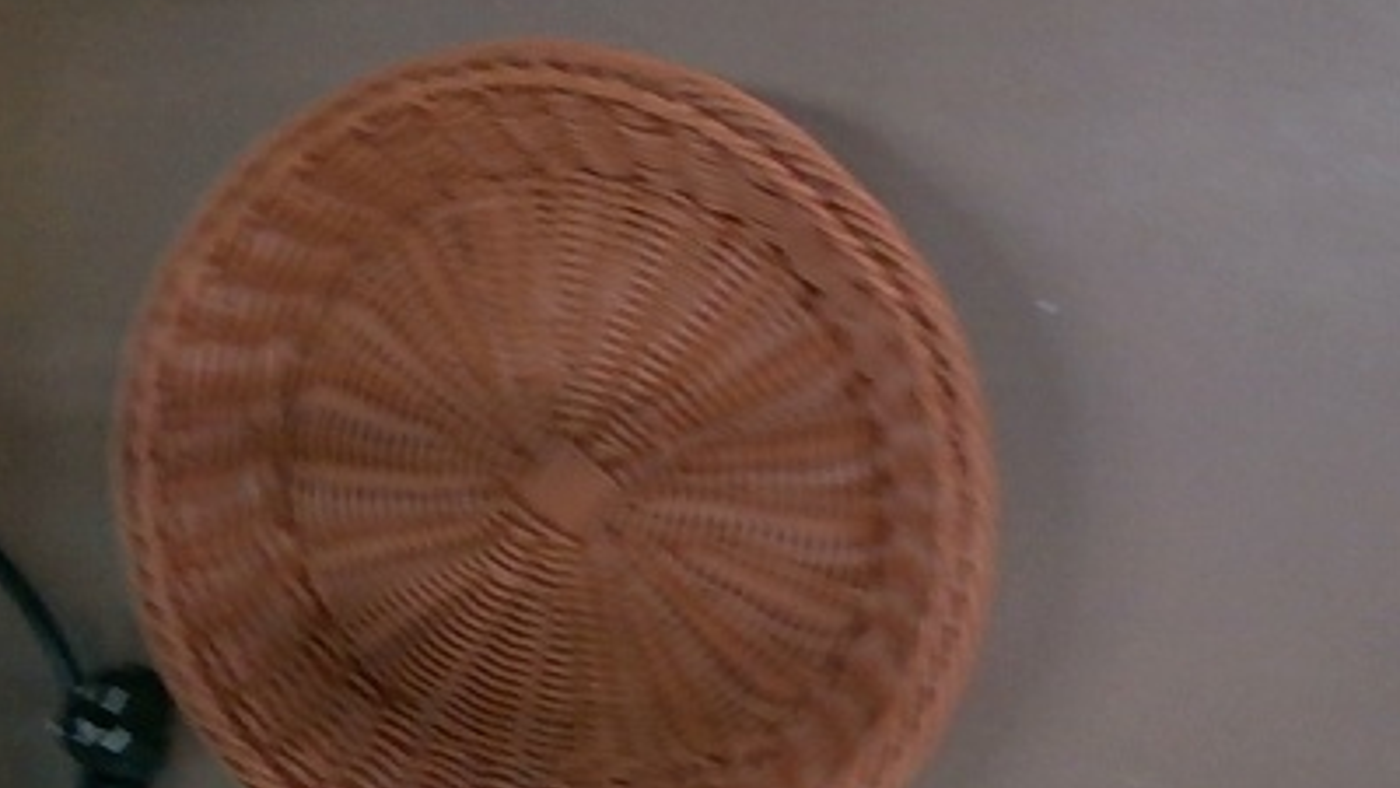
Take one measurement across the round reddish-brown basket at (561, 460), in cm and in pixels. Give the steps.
True size ≈ 29.0 cm
Edge pixels: (120, 488), (992, 488)
Size in the image = 992 - 120 = 872 px
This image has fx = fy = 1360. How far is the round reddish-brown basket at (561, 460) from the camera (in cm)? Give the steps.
Distance = focal length · true size / size in the image = 1360 · 29.0 / 872 = 45.2 cm
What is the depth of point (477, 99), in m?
0.425
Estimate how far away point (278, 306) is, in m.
0.465
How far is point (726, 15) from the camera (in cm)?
46.2
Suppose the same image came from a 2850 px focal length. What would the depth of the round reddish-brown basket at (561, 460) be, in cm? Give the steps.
Distance = focal length · true size / size in the image = 2850 · 29.0 / 872 = 94.8 cm
